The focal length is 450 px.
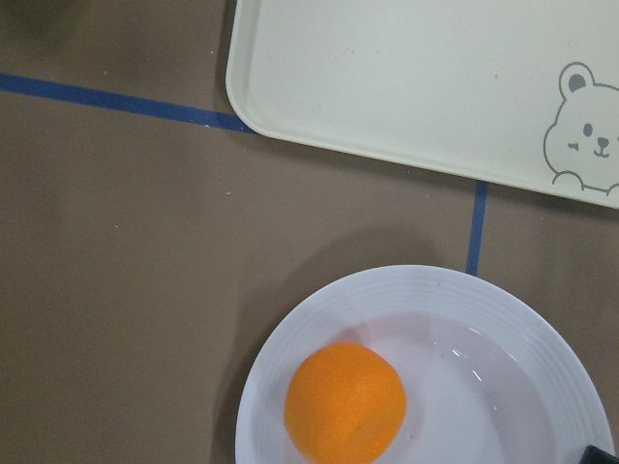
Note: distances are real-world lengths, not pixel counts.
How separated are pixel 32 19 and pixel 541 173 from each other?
37.2cm

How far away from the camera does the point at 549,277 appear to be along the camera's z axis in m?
0.368

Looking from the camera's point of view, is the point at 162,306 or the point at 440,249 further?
the point at 440,249

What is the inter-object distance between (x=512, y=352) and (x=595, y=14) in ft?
0.922

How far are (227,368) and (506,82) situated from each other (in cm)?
29.8

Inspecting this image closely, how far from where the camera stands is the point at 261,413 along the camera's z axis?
0.973 ft

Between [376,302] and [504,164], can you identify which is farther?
[504,164]

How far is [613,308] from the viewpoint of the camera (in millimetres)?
385

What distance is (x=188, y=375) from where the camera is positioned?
0.303m

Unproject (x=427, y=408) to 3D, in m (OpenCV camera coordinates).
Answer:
(0.087, 0.129, 0.331)

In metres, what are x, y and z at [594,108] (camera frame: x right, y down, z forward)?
(0.234, -0.103, 0.367)

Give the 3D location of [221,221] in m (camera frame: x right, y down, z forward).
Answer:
(-0.060, -0.008, 0.303)

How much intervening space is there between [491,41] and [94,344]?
1.169ft

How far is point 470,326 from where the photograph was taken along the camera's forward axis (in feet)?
1.037

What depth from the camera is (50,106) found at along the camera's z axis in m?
0.275

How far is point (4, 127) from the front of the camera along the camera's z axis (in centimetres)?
26.9

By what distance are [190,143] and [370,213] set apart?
135 millimetres

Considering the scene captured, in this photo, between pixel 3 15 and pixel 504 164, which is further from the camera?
pixel 504 164

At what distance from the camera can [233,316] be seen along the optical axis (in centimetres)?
30.8

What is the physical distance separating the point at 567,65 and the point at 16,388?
46.0cm

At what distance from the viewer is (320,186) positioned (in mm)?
318
